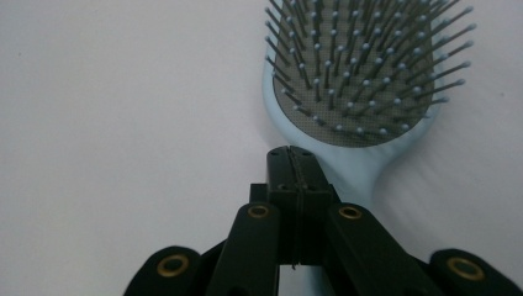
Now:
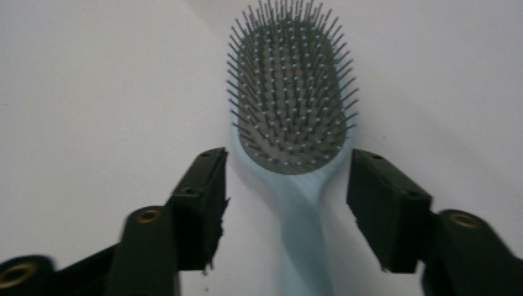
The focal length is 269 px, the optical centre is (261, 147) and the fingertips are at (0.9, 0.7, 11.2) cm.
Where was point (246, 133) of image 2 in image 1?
[284, 78]
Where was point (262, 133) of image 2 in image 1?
[307, 80]
